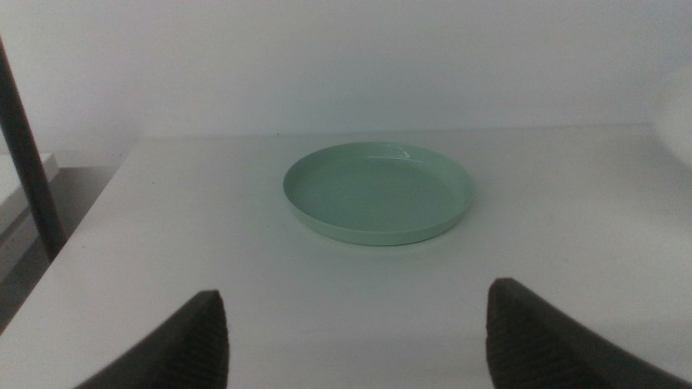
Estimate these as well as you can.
How big is the gap between the gripper tips and the dark post (millimeters)?
Answer:
Roughly 393 millimetres.
